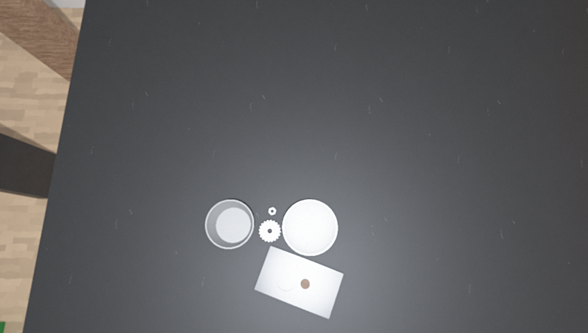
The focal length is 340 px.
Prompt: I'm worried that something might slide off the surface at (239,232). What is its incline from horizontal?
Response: ~0 degrees

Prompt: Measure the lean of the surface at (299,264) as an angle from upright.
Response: ~90 degrees

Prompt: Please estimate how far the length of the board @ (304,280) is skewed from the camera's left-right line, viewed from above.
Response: ~20 degrees

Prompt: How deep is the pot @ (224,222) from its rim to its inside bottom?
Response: ~5.1 centimetres

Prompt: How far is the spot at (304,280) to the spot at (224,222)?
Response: ~24.6 centimetres

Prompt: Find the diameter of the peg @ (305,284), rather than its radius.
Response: ~2.5 centimetres

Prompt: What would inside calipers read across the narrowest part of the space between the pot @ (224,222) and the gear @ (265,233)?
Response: ~1.8 centimetres

